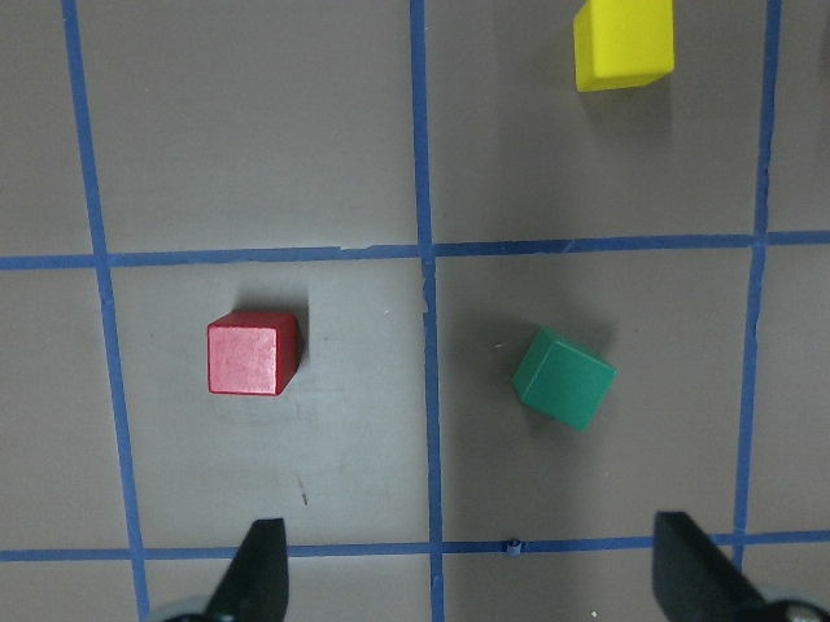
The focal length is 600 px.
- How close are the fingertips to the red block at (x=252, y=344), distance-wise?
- It measures 0.273 m.
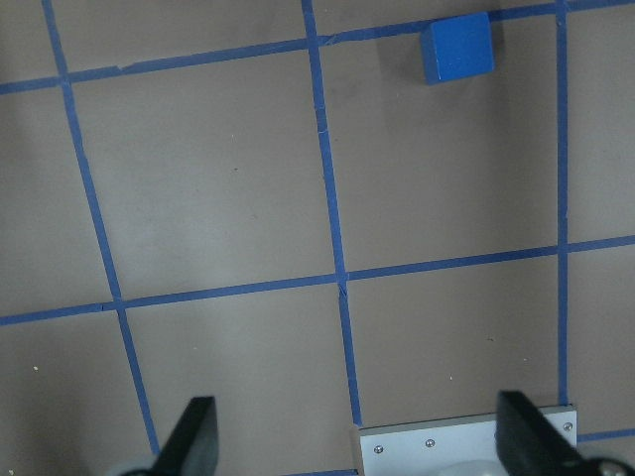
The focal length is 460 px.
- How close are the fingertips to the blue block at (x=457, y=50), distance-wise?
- It measures 0.342 m.
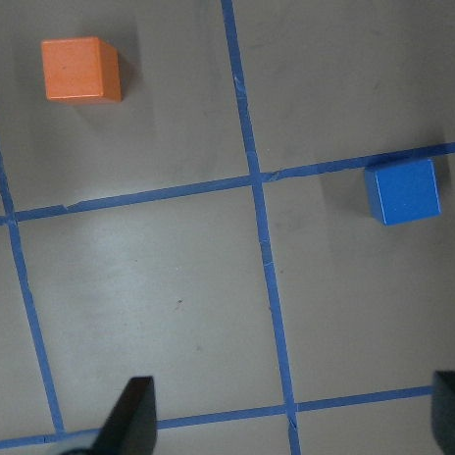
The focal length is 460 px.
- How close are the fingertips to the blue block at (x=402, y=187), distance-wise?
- It measures 0.267 m.
